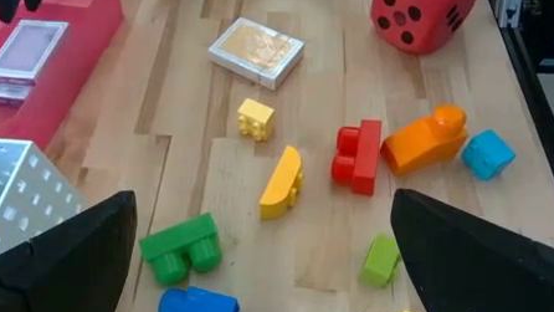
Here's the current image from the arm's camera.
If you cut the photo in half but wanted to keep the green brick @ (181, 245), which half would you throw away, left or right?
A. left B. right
B. right
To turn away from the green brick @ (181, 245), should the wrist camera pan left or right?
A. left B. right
B. right
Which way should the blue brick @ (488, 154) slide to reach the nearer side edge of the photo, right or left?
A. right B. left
A. right
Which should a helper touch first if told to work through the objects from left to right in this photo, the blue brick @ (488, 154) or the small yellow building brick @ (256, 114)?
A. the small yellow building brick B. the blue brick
A. the small yellow building brick
